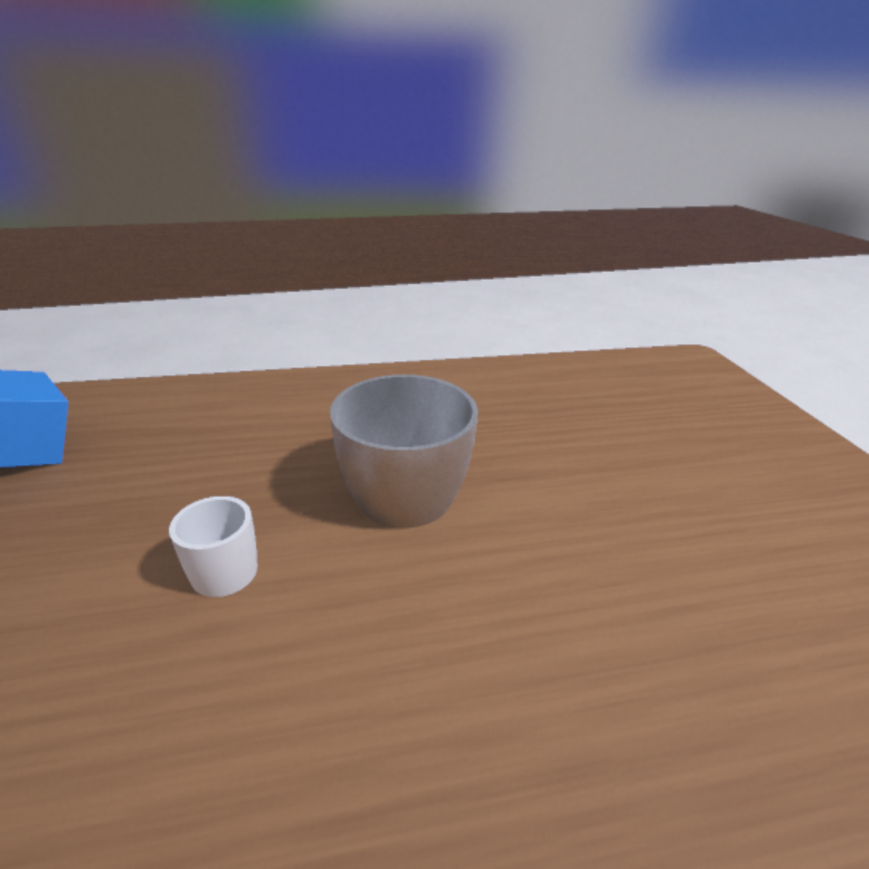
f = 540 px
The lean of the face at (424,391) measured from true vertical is 2°.
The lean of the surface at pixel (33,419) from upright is 0°.
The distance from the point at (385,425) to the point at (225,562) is 4.5 in.
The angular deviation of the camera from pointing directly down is 57°.
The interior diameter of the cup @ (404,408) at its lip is 2.6 in.
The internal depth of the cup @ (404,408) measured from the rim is 1.9 in.
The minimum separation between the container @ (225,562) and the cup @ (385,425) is 1.8 in.
